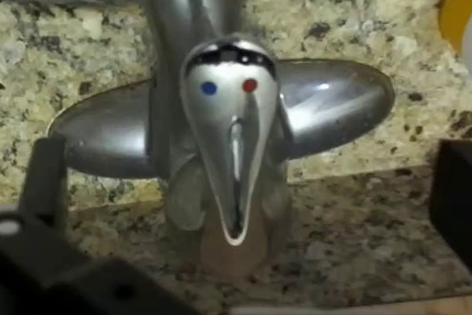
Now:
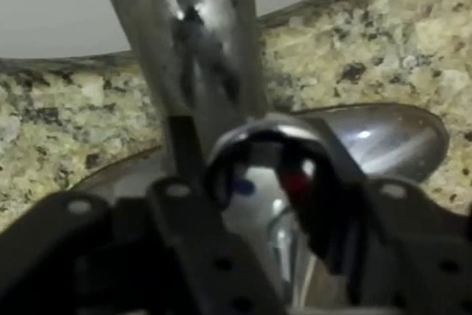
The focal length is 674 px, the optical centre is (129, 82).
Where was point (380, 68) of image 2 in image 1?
[342, 29]
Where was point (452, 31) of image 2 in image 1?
[406, 2]
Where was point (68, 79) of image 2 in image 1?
[71, 12]
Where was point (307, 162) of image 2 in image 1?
moved
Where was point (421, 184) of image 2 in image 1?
[365, 134]
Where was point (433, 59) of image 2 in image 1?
[388, 25]
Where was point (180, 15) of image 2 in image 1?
out of view
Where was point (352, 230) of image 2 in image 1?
on the gripper
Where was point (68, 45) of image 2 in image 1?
out of view
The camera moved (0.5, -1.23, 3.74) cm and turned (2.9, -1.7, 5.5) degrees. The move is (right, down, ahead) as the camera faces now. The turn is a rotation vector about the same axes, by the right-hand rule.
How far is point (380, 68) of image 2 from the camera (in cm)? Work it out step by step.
Same point in image 1: (342, 29)
Lens distortion: small
Without the rotation = (342, 29) rotated by (-2.9, 1.7, -5.5) degrees = (359, 42)
Parallax in y = 42 - 68 = -26 px
Pixels from centre = 42 - 82 = -40 px
Depth = (focal length * move down - pixels from centre * move ahead) / parallax = (674 * (-1.23) - (-40) * 3.74) / (-26) = (-829.02 - (-149.6)) / (-26) = -679.42 / (-26) = 26.1 cm
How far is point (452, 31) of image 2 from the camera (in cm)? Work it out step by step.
Same point in image 1: (406, 2)
Lens distortion: small
Without the rotation = (406, 2) rotated by (-2.9, 1.7, -5.5) degrees = (421, 8)
Parallax in x = 421 - 452 = -31 px
Pixels from centre = 421 - 129 = 292 px
Depth = (focal length * move right - pixels from centre * move ahead) / parallax = (674 * 0.5 - 292 * 3.74) / (-31) = (337 - 1092.08) / (-31) = -755.08 / (-31) = 24.4 cm
